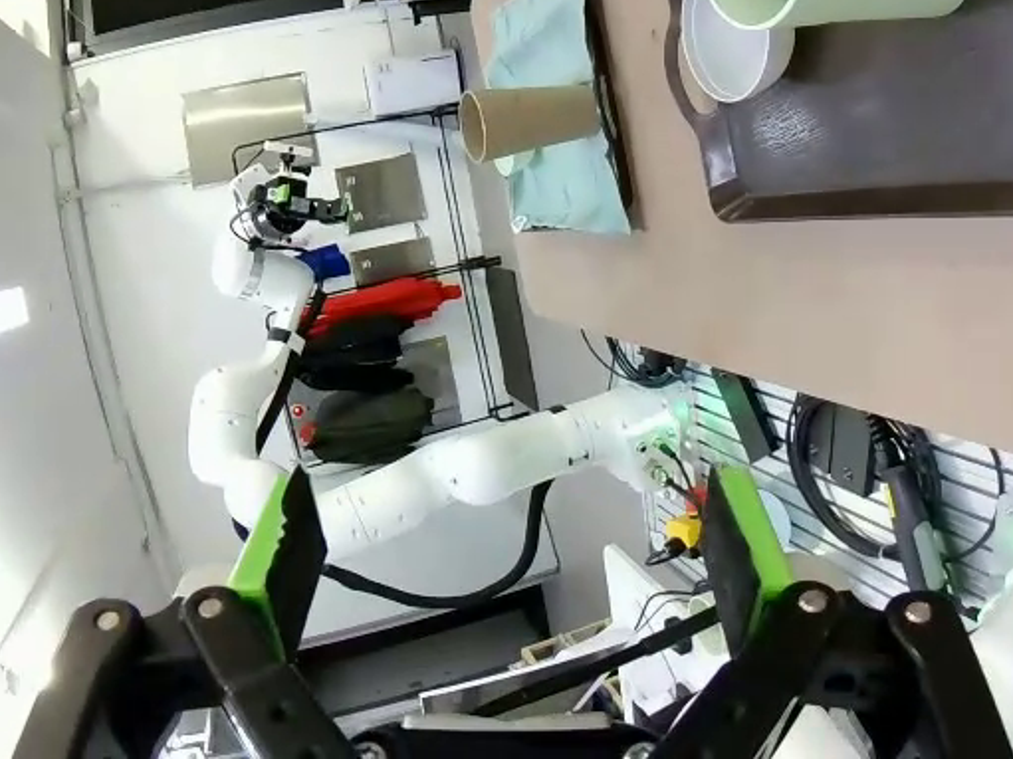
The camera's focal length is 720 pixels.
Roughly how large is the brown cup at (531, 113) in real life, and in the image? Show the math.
Actual size ≈ 16.4 cm
Edges: (463, 129), (595, 100)
Size in pixels = sqrt((595 - 463)^2 + (129 - 100)^2) = 135 px
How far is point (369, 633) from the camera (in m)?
4.930
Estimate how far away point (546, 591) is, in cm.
499.5
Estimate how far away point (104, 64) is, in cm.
380.7
